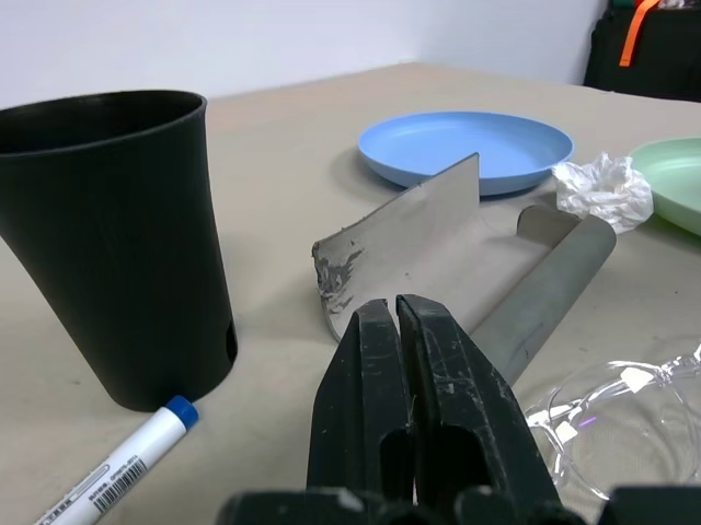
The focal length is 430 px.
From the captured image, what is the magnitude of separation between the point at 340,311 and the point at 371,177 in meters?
0.196

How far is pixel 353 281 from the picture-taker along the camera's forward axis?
203mm

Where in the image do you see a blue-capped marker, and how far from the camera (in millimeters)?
(122, 468), 143 millimeters

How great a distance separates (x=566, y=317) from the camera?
21.8cm

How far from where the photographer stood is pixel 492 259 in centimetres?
25.4

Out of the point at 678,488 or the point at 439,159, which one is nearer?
the point at 678,488

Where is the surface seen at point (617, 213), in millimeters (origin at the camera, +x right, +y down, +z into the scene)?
(164, -32, 266)

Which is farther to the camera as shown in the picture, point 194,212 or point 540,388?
point 540,388

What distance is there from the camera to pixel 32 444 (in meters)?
0.164

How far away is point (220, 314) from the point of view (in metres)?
0.173

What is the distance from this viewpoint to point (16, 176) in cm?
10.5

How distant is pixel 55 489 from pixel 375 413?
0.150 meters

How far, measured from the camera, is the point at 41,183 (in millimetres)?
107

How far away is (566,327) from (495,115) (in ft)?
0.946

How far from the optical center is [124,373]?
15.7 cm

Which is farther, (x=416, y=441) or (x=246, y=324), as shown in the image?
(x=246, y=324)

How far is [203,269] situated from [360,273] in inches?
3.01

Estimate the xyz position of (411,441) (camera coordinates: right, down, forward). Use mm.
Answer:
(9, 26, 63)
